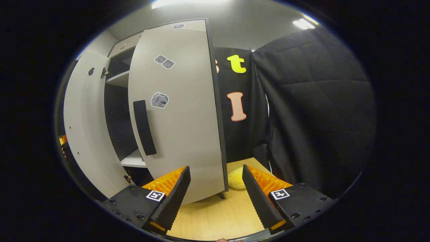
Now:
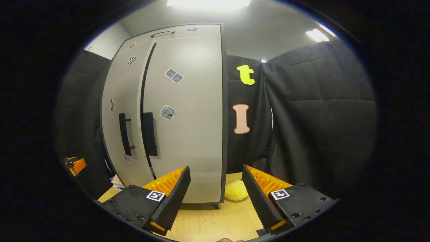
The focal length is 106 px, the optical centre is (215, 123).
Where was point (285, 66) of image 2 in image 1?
[274, 52]
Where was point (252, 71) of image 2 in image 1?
[242, 60]
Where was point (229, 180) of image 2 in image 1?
[232, 168]
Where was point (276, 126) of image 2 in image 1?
[273, 111]
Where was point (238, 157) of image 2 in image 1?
[237, 144]
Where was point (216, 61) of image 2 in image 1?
[202, 49]
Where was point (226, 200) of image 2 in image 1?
[231, 189]
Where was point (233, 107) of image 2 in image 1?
[228, 95]
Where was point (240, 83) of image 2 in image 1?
[231, 73]
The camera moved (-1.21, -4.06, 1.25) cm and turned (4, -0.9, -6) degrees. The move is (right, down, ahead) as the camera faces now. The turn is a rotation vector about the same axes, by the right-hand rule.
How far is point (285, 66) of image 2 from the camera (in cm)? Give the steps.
In image 1: (274, 52)
Lens distortion: too large to triangulate
Depth by eye ≈ 70.9 cm
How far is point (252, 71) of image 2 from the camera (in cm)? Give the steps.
In image 1: (242, 60)
Lens distortion: too large to triangulate
Depth by eye ≈ 100.3 cm
